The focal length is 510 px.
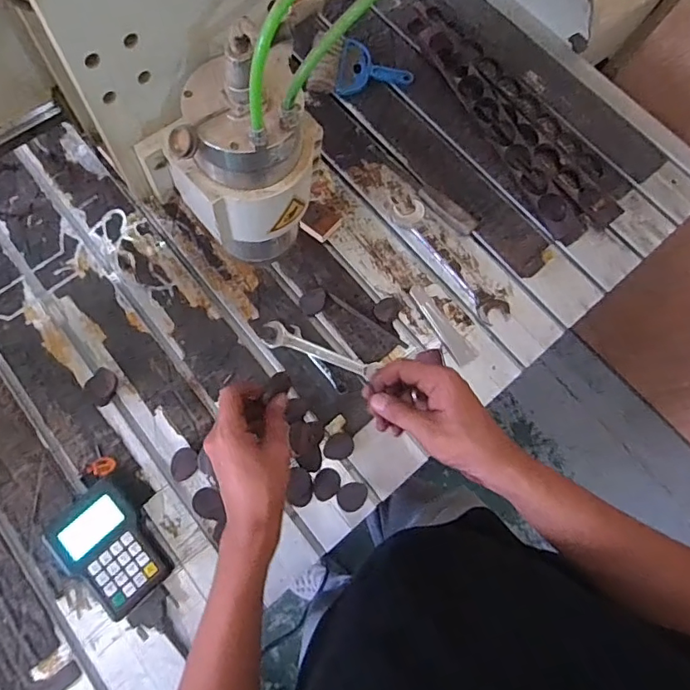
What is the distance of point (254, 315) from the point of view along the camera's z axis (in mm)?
779

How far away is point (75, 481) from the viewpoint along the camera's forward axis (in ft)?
2.225

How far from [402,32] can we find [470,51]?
0.135 m

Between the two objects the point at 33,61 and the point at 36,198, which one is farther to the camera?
the point at 36,198

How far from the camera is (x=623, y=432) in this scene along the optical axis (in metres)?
1.590

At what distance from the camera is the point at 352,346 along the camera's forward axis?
2.600 feet

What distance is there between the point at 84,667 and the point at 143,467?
238 millimetres

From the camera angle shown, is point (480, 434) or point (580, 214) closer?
point (480, 434)

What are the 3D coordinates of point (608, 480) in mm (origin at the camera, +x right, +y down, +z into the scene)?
(753, 382, 1566)

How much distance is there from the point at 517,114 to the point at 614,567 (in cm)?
75.6

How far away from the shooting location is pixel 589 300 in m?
0.850

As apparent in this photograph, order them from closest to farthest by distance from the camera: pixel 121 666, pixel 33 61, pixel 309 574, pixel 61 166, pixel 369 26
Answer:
pixel 33 61, pixel 121 666, pixel 61 166, pixel 369 26, pixel 309 574

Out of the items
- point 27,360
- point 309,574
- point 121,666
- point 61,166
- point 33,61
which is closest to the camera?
point 33,61

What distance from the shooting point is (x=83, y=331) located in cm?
74.2

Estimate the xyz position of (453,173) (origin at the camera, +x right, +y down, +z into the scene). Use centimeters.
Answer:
(18.6, -30.1, 87.6)

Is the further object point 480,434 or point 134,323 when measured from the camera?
point 134,323

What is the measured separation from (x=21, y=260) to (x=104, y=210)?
147 millimetres

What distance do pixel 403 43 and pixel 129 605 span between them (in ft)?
3.309

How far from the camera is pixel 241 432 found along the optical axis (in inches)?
17.79

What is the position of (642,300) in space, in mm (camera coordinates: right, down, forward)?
(806, -129, 1443)

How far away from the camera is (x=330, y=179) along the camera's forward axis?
85.5 centimetres

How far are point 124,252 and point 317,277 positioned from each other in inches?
12.21

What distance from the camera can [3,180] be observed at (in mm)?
784
